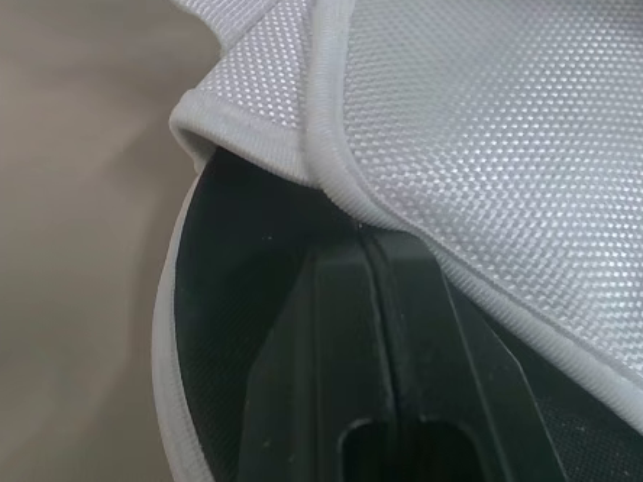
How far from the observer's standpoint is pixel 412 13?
0.102 metres

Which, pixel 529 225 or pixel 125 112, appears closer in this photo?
pixel 529 225

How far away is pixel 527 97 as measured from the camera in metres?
0.097

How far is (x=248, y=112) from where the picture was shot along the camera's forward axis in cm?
9.3

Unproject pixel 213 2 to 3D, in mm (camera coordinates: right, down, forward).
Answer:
(-24, -54, 126)

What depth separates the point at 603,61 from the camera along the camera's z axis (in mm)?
104

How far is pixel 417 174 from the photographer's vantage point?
0.087m

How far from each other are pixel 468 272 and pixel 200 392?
4.3cm

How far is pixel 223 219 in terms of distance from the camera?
9.2cm

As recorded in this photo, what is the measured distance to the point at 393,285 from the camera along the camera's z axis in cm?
7.0

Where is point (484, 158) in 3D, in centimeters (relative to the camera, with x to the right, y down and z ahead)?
(2.6, -1.3, 9.1)

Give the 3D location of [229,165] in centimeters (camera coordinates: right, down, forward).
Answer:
(-1.5, -1.3, 9.6)

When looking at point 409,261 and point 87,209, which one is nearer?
point 409,261

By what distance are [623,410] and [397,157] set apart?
5.0 centimetres

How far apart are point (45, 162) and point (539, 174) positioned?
3.74 inches

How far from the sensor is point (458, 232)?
0.282 ft

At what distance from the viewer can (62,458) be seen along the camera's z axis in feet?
0.294

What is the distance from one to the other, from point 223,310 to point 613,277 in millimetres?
61

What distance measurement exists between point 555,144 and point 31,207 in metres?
0.097

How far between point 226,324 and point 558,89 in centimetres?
6.9
